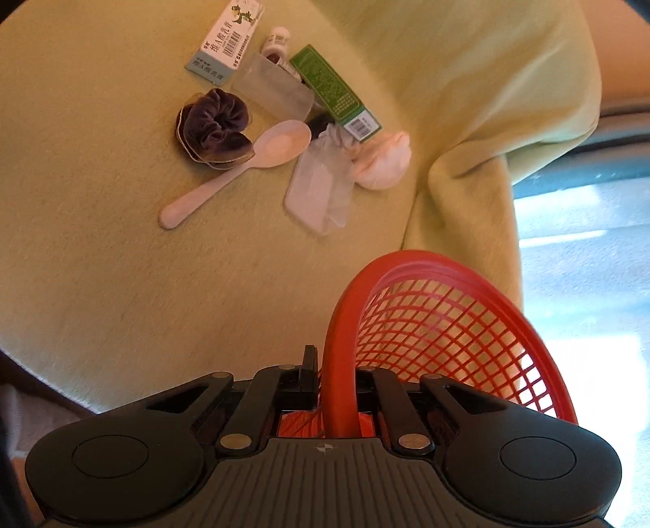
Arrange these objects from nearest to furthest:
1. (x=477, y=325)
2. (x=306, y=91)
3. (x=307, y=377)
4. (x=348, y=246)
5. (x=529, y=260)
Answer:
(x=307, y=377)
(x=477, y=325)
(x=306, y=91)
(x=348, y=246)
(x=529, y=260)

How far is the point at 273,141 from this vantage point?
0.747ft

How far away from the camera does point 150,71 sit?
0.516ft

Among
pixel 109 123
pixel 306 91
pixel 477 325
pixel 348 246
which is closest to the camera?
pixel 109 123

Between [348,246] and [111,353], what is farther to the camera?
[348,246]

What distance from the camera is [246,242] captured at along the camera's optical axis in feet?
0.717

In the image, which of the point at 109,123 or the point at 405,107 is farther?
the point at 405,107

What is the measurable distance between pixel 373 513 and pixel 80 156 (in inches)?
8.23

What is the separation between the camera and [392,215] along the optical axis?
0.409 m

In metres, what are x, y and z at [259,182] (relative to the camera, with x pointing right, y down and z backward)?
(-0.046, -0.082, -0.230)

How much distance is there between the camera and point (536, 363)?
0.173 metres

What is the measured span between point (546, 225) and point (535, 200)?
0.279ft

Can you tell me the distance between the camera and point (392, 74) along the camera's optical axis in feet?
1.359

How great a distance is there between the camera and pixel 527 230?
47.1cm

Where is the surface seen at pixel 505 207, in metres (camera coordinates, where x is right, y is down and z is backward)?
(0.281, -0.119, -0.383)

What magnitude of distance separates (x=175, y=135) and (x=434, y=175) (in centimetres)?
45.1

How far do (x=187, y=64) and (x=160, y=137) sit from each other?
0.240 ft

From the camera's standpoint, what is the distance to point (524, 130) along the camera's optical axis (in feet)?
1.261

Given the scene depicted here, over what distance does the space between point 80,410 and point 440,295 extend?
0.239 m

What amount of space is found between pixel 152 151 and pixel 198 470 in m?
0.189

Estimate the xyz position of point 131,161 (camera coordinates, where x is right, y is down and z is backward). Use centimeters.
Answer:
(-11.6, -7.8, -15.4)

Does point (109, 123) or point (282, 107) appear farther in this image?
point (282, 107)

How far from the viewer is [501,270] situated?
330mm
